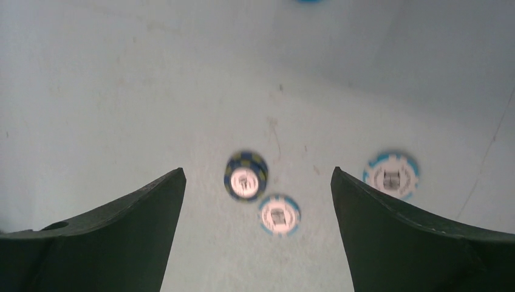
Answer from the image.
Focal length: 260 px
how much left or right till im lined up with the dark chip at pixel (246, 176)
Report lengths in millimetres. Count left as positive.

10

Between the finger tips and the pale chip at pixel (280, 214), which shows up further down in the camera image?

the pale chip at pixel (280, 214)

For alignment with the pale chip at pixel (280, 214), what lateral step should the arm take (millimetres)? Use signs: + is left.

-21

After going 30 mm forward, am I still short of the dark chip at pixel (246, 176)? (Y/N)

Y

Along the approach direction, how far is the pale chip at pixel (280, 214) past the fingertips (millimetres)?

23

